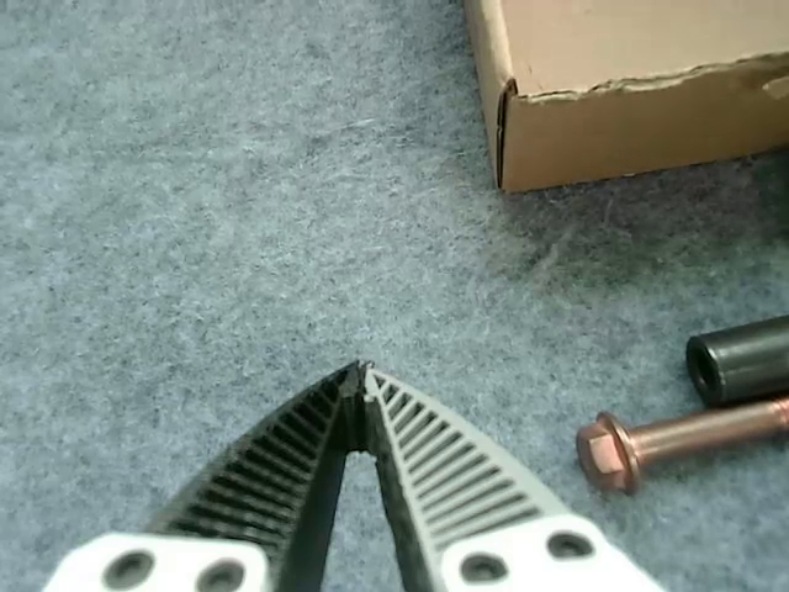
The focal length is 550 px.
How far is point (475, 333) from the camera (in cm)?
16.4
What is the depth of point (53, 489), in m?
0.174
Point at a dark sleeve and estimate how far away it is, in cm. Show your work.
Location: (741, 358)
Endpoints: (734, 327), (751, 401)
Apparent span = √((751 − 734)² + (401 − 327)²) = 76 px
Physical span ≈ 1.8 cm
Depth = focal length × physical span / apparent span = 550 × 1.8 / 76 = 13.0 cm
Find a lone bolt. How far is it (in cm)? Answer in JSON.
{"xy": [671, 442], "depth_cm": 13.6}
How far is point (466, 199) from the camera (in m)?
0.179
